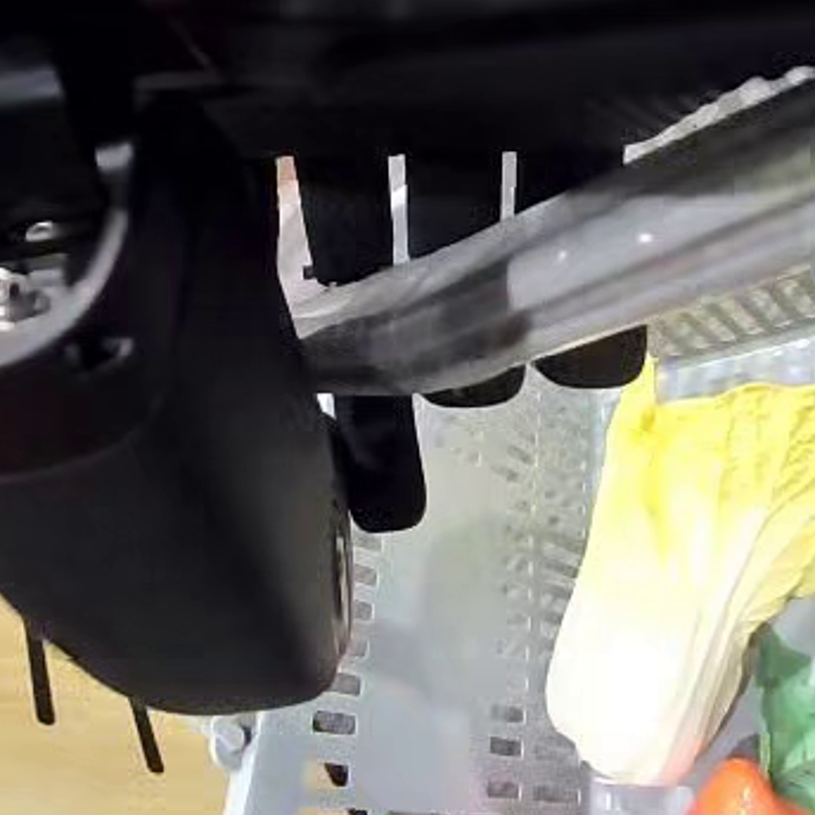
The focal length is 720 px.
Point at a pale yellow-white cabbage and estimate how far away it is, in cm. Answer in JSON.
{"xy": [711, 557], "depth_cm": 27.1}
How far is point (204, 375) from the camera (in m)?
0.062
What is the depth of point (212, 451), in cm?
6.4
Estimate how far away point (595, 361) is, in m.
0.120
